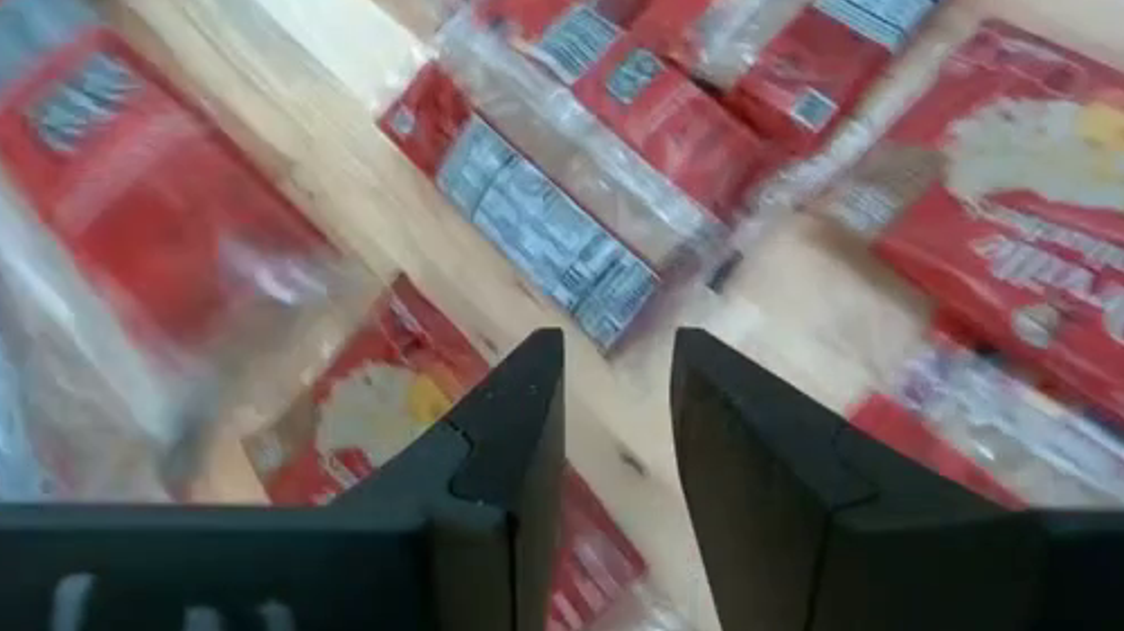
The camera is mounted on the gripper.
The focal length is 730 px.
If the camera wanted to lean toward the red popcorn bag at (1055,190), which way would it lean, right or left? right
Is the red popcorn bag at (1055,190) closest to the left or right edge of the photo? right
